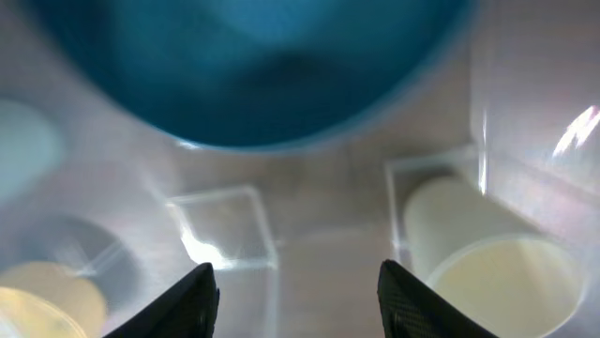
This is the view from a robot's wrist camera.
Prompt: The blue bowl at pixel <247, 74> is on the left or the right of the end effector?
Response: left

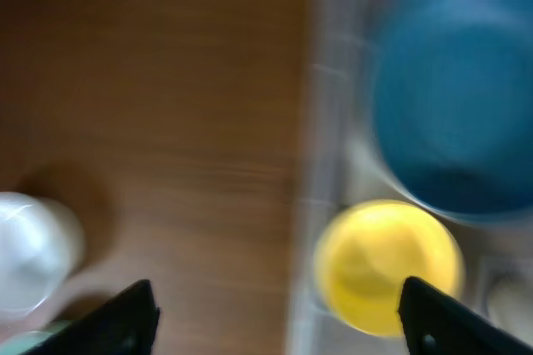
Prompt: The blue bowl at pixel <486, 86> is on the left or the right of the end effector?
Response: right

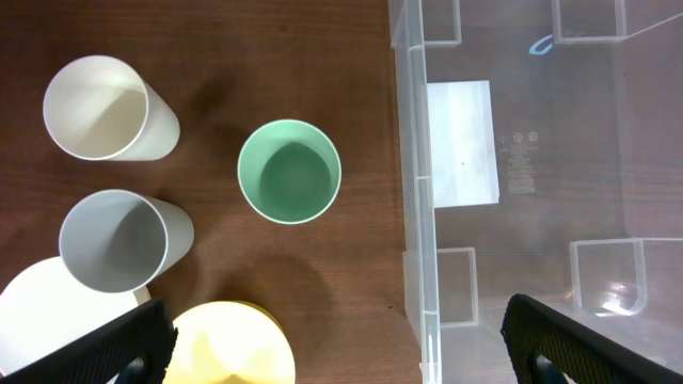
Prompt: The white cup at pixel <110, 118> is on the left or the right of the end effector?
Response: left

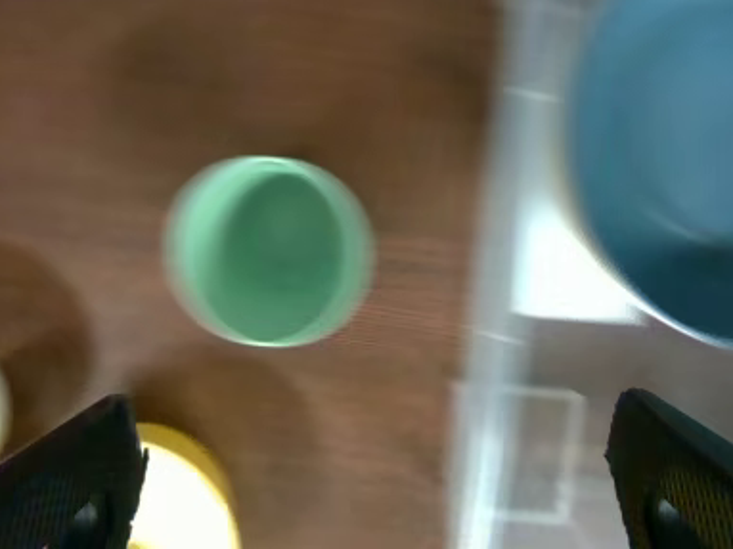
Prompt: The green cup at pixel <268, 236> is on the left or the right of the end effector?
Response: left

